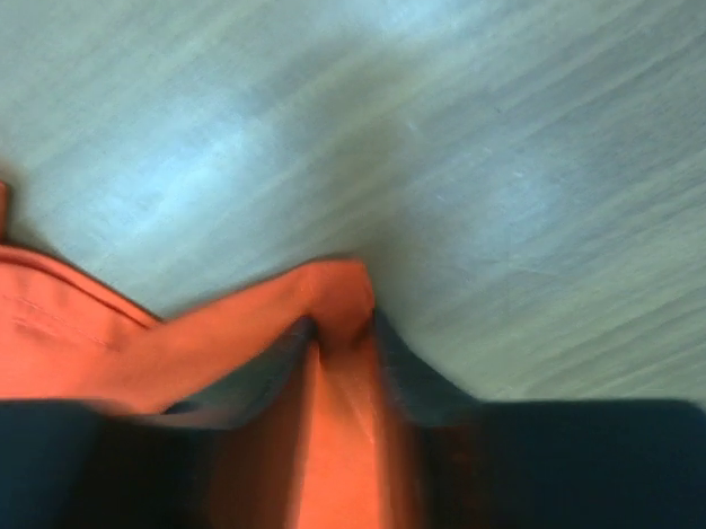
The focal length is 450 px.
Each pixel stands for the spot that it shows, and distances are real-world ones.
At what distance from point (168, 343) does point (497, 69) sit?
13.2 cm

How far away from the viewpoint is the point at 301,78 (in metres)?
0.122

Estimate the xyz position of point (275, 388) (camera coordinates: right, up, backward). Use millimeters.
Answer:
(-15, -24, -86)

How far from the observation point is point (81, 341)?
0.151 m

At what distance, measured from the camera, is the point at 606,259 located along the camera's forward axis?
136 mm

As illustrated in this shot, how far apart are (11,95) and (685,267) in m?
0.207

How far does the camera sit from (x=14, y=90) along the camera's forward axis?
127mm

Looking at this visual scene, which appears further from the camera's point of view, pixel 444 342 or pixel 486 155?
pixel 444 342

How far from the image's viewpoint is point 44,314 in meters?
0.148

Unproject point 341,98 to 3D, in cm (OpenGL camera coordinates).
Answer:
(-0.3, 4.6, -12.3)

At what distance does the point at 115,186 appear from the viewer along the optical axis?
13.6 centimetres

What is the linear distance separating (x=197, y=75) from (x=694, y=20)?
0.426 feet

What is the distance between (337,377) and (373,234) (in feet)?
0.170

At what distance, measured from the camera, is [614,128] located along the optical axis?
0.122 metres

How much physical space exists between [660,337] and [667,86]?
0.079 metres

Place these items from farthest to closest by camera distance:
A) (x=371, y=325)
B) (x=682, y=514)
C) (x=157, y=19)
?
1. (x=371, y=325)
2. (x=157, y=19)
3. (x=682, y=514)

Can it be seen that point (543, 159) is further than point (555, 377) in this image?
No

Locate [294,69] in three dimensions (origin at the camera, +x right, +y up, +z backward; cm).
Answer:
(-1.6, 5.3, -12.1)

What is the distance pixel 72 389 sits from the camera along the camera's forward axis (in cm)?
15.8

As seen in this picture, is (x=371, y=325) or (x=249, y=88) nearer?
(x=249, y=88)

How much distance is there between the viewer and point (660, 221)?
5.14 inches

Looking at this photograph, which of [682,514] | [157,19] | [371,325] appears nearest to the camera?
[682,514]

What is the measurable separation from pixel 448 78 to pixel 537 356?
0.312 feet
